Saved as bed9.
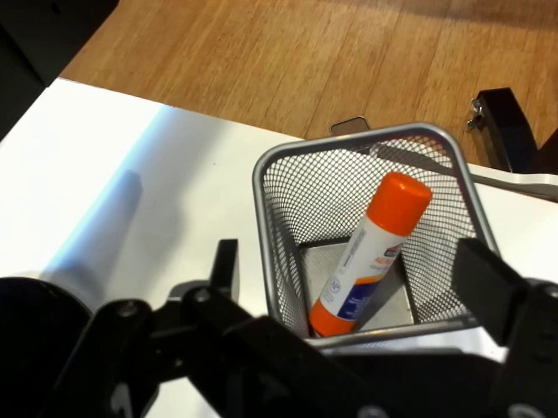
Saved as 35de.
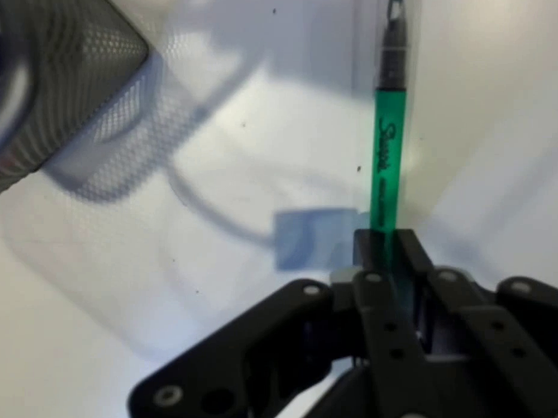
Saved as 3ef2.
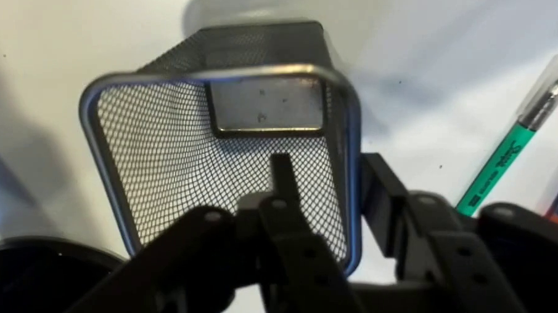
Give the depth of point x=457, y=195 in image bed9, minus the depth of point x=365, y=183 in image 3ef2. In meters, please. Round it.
0.03 meters
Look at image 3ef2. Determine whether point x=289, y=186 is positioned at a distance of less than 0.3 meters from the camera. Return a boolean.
True
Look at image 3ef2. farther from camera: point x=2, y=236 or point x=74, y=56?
Point x=2, y=236
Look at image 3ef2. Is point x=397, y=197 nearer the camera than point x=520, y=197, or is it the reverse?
Point x=397, y=197
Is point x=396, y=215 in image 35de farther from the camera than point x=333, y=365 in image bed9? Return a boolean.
True
